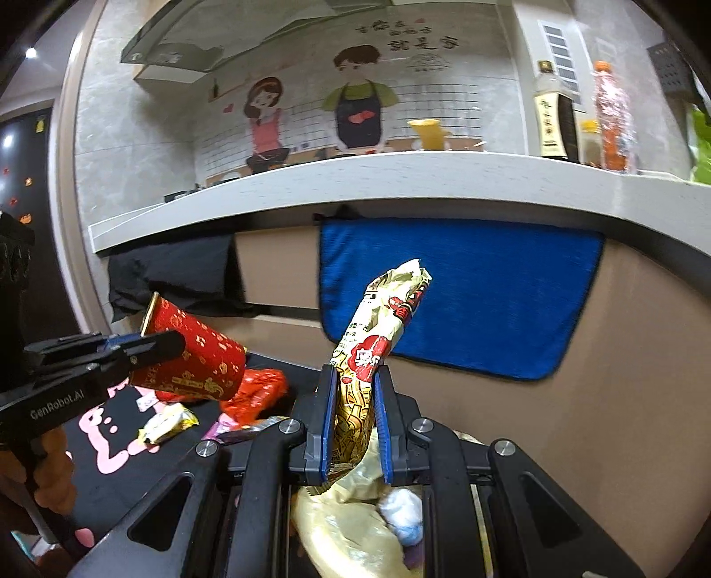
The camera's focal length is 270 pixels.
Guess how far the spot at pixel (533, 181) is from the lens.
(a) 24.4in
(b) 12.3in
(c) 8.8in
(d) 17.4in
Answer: c
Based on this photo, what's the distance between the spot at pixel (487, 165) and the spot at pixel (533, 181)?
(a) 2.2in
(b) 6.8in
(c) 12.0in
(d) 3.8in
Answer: a
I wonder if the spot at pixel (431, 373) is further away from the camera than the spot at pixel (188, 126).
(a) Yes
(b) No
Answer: b
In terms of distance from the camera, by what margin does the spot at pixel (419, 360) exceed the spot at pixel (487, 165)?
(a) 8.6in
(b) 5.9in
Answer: b
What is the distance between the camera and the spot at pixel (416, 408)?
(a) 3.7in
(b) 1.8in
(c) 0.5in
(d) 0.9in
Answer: a
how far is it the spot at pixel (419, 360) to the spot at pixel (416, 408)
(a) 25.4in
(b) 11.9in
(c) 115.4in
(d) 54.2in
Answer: b
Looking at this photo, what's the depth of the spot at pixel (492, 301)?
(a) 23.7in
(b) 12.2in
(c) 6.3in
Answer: b
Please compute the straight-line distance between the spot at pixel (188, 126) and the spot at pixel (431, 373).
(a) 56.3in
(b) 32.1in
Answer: a
